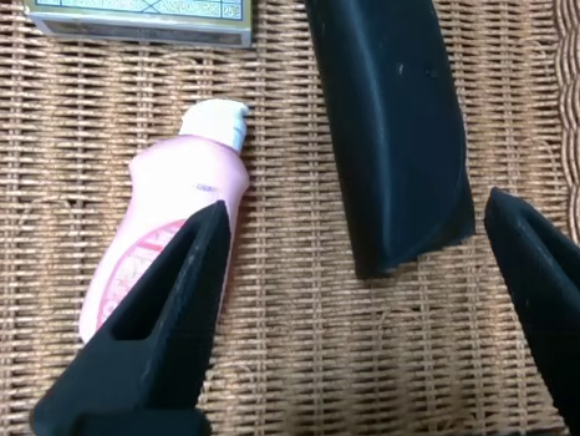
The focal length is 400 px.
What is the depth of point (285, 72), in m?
0.213
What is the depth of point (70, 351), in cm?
18.5
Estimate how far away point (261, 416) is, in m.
0.199
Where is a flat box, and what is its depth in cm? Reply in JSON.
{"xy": [138, 19], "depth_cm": 18.5}
